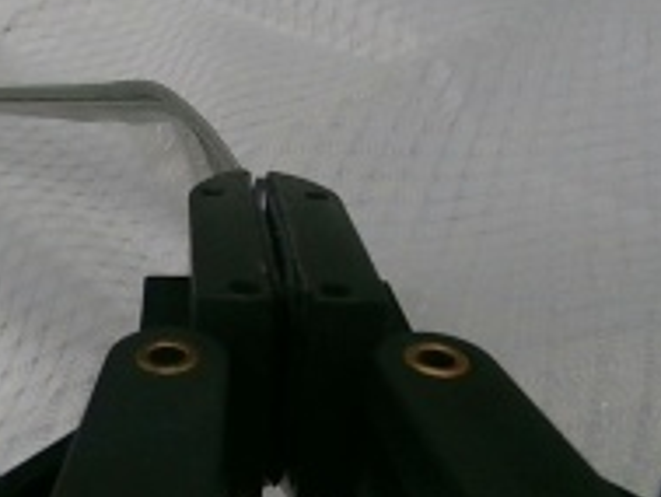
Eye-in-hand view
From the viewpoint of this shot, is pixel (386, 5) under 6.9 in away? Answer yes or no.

no

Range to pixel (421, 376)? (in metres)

0.073

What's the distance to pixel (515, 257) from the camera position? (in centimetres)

17.6

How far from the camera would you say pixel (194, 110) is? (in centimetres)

20.3

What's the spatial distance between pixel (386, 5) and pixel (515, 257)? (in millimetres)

95

